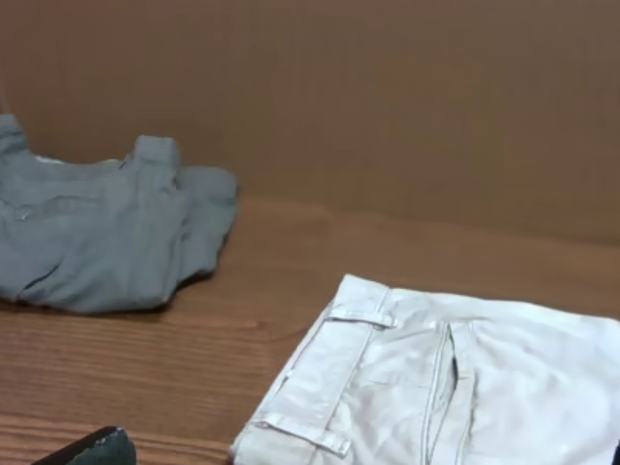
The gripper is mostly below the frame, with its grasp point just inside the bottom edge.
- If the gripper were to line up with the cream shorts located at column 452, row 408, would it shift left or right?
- Looks like right.
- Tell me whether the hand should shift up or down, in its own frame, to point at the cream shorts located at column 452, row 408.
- You'd move down.
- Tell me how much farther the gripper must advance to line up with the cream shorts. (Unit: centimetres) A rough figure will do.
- Estimated 17 cm.
